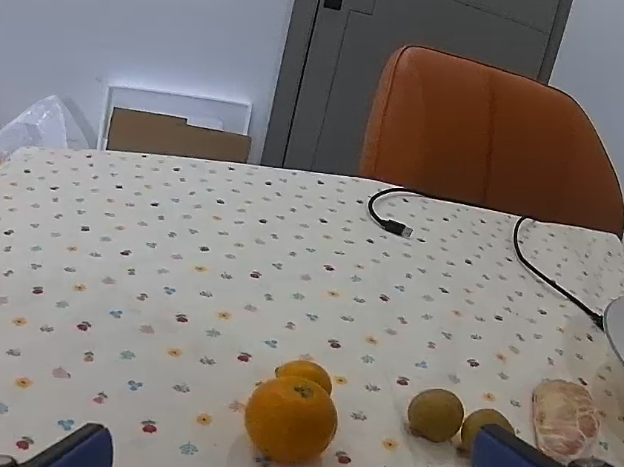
the dotted tablecloth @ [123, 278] → the large orange @ [291, 422] length (millimeters): 159
the large orange - width (millimeters): 38
